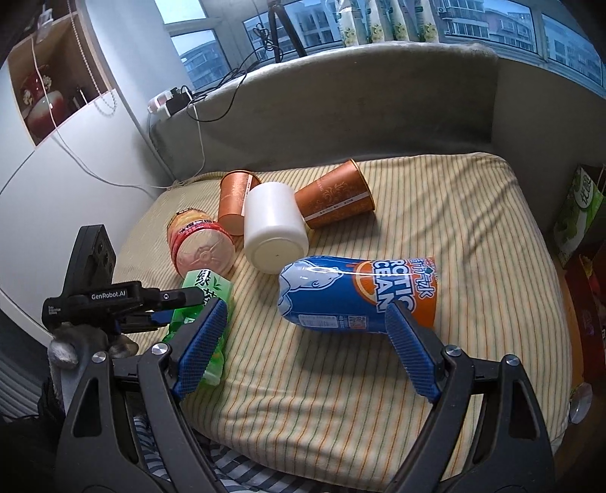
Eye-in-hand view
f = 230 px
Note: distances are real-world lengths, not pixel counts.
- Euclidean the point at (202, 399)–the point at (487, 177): 46.2 centimetres
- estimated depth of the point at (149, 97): 51.1 centimetres
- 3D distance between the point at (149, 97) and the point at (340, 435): 88.7 centimetres
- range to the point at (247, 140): 46.2 centimetres
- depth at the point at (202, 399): 18.2 centimetres
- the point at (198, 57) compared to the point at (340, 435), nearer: The point at (340, 435)
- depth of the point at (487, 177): 25.7 centimetres
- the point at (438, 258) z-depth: 21.5 centimetres
